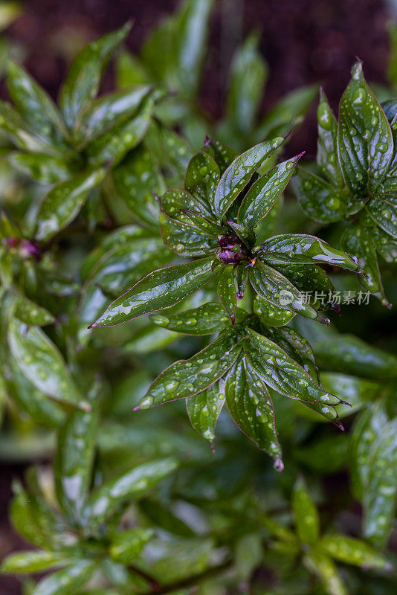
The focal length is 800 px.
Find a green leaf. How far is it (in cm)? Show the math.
Position in the image: (363, 137)
Edge pixels: (358, 62), (367, 195)
Size in the image = √((367 − 358)² + (195 − 62)²) = 133 px
Actual size ≈ 8.9 cm
Distance from the camera = focal length × actual size ÷ size in the image = 800 × 8.9 ÷ 133 = 53.5 cm
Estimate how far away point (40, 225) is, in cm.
64.6
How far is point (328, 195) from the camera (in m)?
0.56
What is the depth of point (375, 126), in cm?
52.5
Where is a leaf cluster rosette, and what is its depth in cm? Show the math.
Position in the image: (230, 268)
Edge pixels: (224, 146), (279, 467)
Size in the image = √((279 − 224)² + (467 − 146)²) = 326 px
Actual size ≈ 20.7 cm
Distance from the camera = focal length × actual size ÷ size in the image = 800 × 20.7 ÷ 326 = 50.8 cm
